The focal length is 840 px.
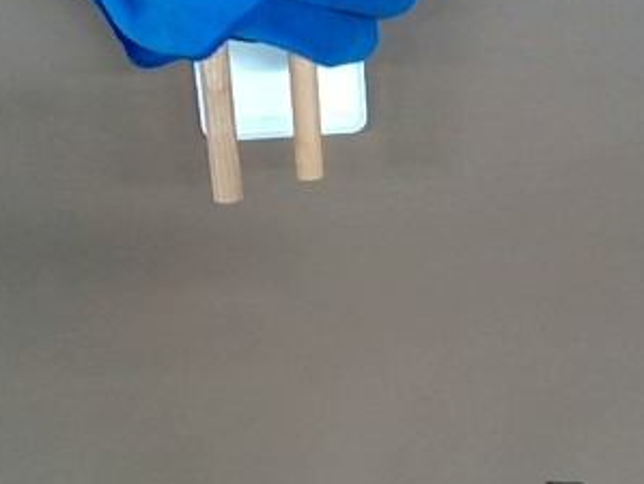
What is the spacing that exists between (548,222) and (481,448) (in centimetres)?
18.1

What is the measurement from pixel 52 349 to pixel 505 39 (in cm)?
37.8

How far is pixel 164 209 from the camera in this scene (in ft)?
1.85

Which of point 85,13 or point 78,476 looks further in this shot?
point 78,476

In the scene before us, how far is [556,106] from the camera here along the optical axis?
53.0cm

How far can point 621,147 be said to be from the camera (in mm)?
538

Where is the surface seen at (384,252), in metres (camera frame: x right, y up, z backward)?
(0.043, -0.007, -0.570)

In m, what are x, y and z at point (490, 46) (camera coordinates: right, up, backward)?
(0.107, 0.124, -0.518)

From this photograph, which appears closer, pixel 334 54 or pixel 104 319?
pixel 334 54

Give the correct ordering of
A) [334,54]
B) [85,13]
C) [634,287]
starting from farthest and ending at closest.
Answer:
[634,287] > [85,13] > [334,54]

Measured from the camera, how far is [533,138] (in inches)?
21.20

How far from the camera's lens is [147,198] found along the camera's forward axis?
1.845ft

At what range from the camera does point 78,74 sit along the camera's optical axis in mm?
534

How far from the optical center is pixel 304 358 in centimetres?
60.1

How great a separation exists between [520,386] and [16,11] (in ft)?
1.39

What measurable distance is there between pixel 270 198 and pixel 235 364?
0.13 m

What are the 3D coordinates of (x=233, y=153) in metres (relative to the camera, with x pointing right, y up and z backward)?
(-0.044, 0.045, -0.418)

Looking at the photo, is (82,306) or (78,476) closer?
(82,306)

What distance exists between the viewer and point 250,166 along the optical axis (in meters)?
0.55

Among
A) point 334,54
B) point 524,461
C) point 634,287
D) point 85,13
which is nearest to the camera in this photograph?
point 334,54

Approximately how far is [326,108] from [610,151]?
0.622 ft

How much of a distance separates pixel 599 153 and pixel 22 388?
437 mm

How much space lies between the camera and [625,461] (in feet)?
2.05
